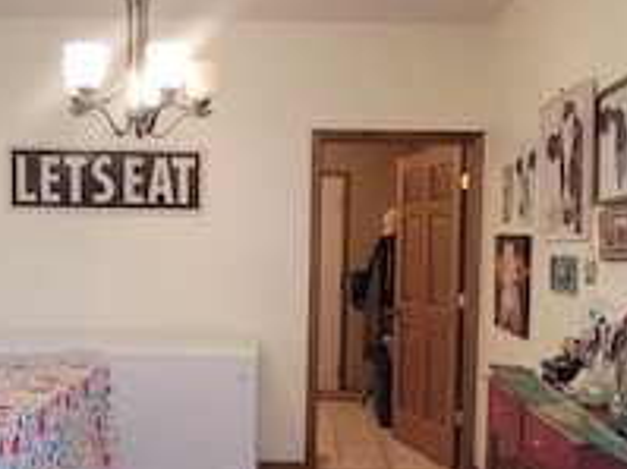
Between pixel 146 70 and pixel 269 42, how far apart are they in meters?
1.98

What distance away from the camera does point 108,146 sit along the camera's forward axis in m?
4.81

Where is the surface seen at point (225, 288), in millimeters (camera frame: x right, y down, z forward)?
(-528, 324, 4837)

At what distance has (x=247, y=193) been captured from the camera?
15.9 ft

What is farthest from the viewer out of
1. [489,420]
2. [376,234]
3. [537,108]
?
[376,234]

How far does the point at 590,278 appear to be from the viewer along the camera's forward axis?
122 inches

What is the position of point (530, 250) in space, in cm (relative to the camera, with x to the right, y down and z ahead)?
(101, 8, 392)

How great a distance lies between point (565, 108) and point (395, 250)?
9.45 feet

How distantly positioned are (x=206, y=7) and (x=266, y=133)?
77cm

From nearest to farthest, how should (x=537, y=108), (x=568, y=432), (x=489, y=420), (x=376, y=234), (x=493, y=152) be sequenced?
(x=568, y=432)
(x=489, y=420)
(x=537, y=108)
(x=493, y=152)
(x=376, y=234)

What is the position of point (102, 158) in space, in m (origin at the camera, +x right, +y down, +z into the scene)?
(-1.23, -0.43, 4.79)

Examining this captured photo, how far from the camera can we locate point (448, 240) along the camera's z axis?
517 centimetres

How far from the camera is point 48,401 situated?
2825 millimetres

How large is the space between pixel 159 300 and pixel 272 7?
69.6 inches

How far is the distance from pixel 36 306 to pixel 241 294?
1207mm

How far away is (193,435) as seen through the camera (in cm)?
420

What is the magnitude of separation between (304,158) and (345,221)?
2.39 m

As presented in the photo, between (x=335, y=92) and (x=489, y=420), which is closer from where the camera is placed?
(x=489, y=420)

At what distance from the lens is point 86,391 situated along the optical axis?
3368 millimetres

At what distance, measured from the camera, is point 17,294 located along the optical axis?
480cm

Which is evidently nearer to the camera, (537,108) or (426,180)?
(537,108)

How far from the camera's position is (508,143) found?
4.39 m
